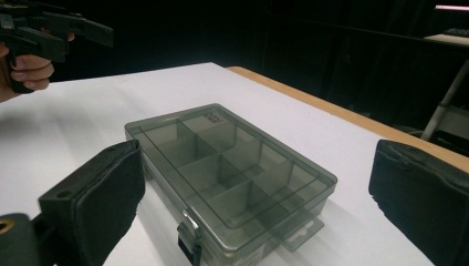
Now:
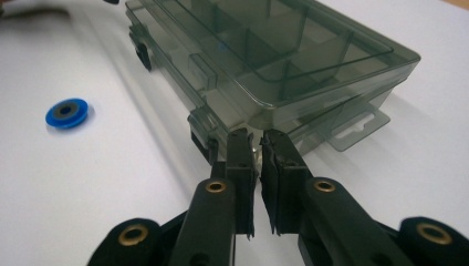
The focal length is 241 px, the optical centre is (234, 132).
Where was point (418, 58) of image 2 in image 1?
[336, 181]
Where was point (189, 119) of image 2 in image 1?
[179, 228]
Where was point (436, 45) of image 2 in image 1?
[356, 159]
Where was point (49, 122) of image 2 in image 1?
hidden
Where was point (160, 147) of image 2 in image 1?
[150, 253]
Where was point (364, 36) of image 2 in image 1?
[303, 159]
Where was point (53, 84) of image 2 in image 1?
hidden
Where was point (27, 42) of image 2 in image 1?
[28, 156]
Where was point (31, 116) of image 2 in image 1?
hidden
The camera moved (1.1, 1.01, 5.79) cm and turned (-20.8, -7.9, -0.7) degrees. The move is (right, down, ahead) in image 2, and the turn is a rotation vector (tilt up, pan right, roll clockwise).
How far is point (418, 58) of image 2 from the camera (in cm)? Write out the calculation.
Same point in image 1: (336, 181)
Lens distortion: small
Without the rotation = (336, 181) rotated by (20.8, 7.9, 0.7) degrees = (377, 94)
Parallax in x = 377 - 418 = -41 px
Pixels from centre = 377 - 234 = 143 px
Depth = (focal length · move right - pixels from centre · move ahead) / parallax = (241 · 1.1 - 143 · 5.79) / (-41) = (265.1 - 827.97) / (-41) = -562.87 / (-41) = 13.7 cm
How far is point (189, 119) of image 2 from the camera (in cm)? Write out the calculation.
Same point in image 1: (179, 228)
Lens distortion: small
Without the rotation = (179, 228) rotated by (20.8, 7.9, 0.7) degrees = (215, 134)
Parallax in x = 215 - 189 = 26 px
Pixels from centre = 215 - 234 = -19 px
Depth = (focal length · move right - pixels from centre · move ahead) / parallax = (241 · 1.1 - (-19) · 5.79) / 26 = (265.1 - (-110.01)) / 26 = 375.11 / 26 = 14.4 cm
